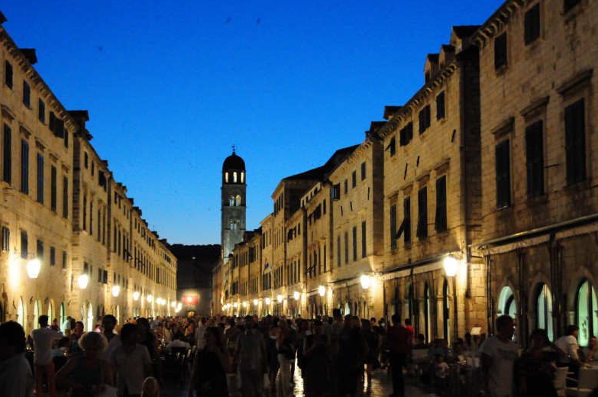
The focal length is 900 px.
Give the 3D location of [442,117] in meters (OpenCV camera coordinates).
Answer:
(4.86, -2.73, 30.82)

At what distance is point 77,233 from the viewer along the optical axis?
42.2 m

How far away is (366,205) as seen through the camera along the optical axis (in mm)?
43443

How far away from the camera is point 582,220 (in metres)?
19.7

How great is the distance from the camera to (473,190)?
2867 centimetres

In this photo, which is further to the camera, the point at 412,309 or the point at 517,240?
the point at 412,309

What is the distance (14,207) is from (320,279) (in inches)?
1204

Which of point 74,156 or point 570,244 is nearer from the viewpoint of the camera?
point 570,244

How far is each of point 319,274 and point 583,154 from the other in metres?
38.8

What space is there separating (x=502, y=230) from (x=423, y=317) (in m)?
8.92

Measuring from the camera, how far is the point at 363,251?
144ft

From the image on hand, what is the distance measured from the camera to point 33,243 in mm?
32185

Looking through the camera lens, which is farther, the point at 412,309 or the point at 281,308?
the point at 281,308

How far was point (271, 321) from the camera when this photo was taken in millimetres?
30780

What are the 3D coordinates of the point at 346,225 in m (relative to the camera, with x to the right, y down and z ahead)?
(2.56, 1.47, 48.86)

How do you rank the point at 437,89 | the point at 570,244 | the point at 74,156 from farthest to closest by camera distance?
the point at 74,156 > the point at 437,89 > the point at 570,244

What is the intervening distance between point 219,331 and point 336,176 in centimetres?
4055

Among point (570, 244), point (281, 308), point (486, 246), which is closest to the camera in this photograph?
point (570, 244)

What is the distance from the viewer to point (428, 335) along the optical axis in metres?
32.9

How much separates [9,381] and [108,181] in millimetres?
49192

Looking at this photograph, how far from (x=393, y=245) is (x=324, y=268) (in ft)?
57.7

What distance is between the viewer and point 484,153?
27009mm

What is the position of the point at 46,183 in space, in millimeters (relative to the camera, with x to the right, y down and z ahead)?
(-9986, -592, 35261)
